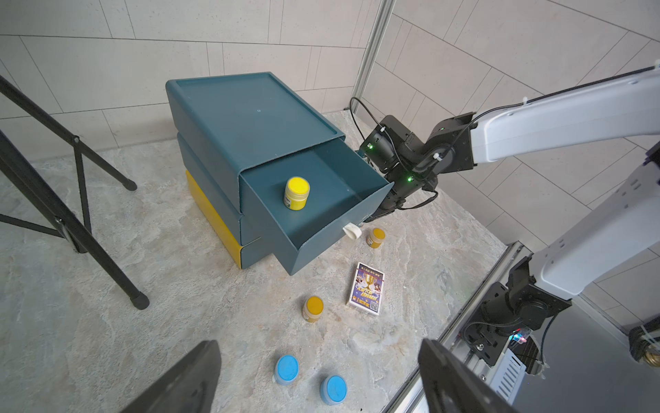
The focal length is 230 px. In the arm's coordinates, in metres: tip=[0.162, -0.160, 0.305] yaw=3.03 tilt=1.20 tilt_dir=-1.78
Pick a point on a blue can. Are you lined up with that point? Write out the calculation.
Blue can: pixel (333, 386)
Spot straight below the gripper: (267, 406)
Gap right in the image ≈ 0.088 m
Gap up in the image ≈ 0.021 m
Image right, in the arm's axes = (cos(yaw), sin(yaw)) = (cos(3.03), sin(3.03)) = (-0.994, 0.111)
Image up, in the arm's axes = (-sin(yaw), cos(yaw)) = (-0.111, -0.994)
Move = gap right × image right + gap up × image up = 0.088 × (-0.994, 0.111) + 0.021 × (-0.111, -0.994) = (-0.090, -0.011) m
Goal = tip + move = (0.162, -0.160) + (-0.090, -0.011) = (0.072, -0.171) m
Length of the move = √((-0.090)² + (-0.011)²) = 0.091 m
Lined up (within 0.02 m)? 0.091 ≥ 0.02, so no
